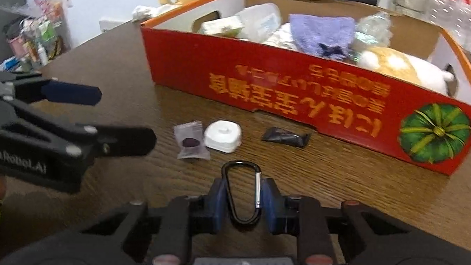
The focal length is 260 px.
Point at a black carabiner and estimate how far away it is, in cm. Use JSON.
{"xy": [242, 224], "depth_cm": 15.4}
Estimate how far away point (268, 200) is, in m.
0.11
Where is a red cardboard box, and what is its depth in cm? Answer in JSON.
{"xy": [386, 114], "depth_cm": 17.4}
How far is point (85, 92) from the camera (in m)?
0.21
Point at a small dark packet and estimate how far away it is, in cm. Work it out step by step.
Location: (275, 135)
Opposite edges: (264, 133), (308, 141)
Apparent size = sqrt((308 - 264)**2 + (141 - 133)**2) = 45 px
Physical size ~ 3.7 cm
Distance from the camera = focal length * physical size / apparent size = 260 * 3.7 / 45 = 21.4 cm
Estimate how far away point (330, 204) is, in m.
0.17
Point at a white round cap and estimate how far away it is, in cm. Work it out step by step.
Location: (222, 135)
Opposite edges: (204, 135), (240, 137)
Apparent size = sqrt((240 - 204)**2 + (137 - 135)**2) = 36 px
Physical size ~ 2.9 cm
Distance from the camera = focal length * physical size / apparent size = 260 * 2.9 / 36 = 20.9 cm
